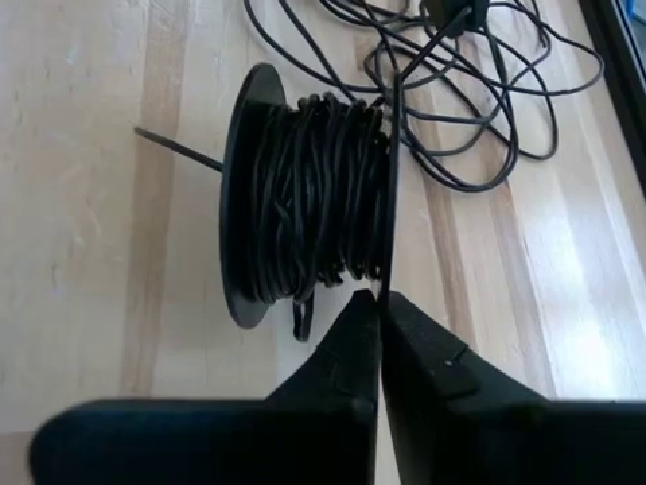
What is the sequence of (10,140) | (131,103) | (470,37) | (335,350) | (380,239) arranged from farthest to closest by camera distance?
(470,37)
(131,103)
(10,140)
(380,239)
(335,350)

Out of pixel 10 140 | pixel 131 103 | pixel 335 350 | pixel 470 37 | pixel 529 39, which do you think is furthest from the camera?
pixel 529 39

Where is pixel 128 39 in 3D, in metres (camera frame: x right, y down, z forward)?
(-0.067, -0.070, 0.151)

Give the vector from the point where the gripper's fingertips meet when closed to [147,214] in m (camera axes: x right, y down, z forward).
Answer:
(-0.068, -0.026, 0.027)

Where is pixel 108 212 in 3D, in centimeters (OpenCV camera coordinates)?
(-6.4, -0.9, 13.1)

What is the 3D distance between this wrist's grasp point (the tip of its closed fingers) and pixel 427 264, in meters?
0.079

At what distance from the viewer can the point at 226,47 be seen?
0.169 meters

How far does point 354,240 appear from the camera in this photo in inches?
4.00

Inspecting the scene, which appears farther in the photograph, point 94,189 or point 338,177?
point 94,189

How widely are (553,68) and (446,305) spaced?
0.688ft

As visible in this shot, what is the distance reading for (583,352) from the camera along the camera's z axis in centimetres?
20.9

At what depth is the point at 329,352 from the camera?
2.81 inches

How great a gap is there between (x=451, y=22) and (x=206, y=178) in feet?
0.300

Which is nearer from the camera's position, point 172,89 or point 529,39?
point 172,89

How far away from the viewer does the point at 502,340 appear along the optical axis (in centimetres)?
18.7

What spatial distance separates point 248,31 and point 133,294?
11.5 centimetres

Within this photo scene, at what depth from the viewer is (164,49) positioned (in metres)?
0.157

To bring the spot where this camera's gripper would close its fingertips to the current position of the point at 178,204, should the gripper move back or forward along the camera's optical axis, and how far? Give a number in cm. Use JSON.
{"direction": "forward", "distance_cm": 3.2}

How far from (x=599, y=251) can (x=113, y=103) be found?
25.4 cm

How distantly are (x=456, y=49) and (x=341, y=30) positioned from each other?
7.7 centimetres

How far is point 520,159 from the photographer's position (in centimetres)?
23.6

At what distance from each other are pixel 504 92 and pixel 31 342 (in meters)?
0.248

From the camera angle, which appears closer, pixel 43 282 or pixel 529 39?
pixel 43 282

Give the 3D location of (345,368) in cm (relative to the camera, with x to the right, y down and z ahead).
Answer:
(0.3, 1.9, 6.6)

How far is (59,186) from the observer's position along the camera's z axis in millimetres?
127

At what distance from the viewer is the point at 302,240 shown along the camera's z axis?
10.2cm

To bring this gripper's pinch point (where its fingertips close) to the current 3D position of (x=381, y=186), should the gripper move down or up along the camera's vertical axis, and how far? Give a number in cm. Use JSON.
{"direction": "up", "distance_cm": 3.1}
